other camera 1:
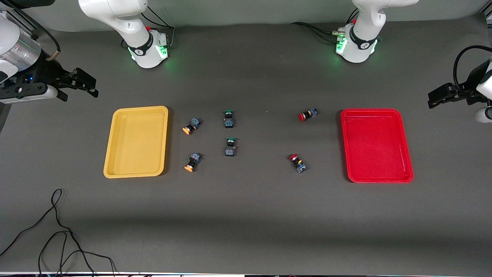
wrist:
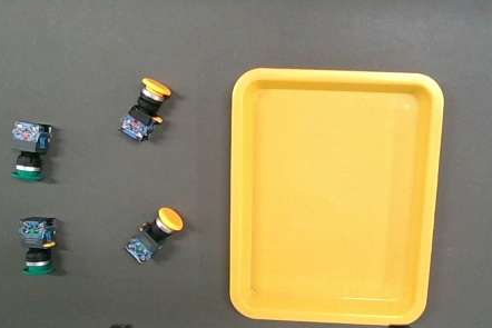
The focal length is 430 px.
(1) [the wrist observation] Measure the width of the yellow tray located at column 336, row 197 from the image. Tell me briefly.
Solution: 26.7 centimetres wide.
